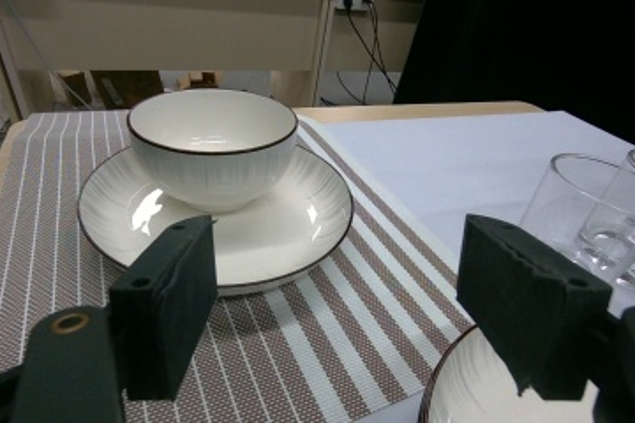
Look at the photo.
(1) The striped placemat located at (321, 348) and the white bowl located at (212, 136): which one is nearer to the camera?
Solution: The striped placemat.
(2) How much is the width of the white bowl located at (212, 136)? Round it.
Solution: 10 cm.
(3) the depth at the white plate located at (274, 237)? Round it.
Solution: 27 cm.
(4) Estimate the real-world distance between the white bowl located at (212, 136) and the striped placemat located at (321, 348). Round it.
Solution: 19 cm.
